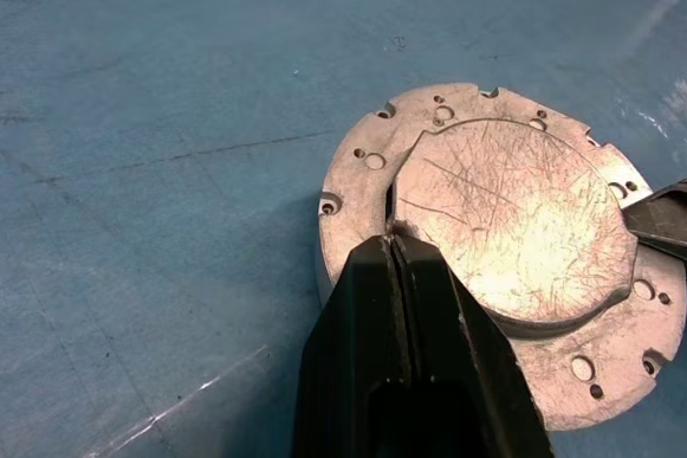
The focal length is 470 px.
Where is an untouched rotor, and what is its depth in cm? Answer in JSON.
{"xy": [493, 178], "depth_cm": 11.6}
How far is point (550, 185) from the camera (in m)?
0.12
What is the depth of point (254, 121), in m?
0.17
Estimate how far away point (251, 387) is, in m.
0.12
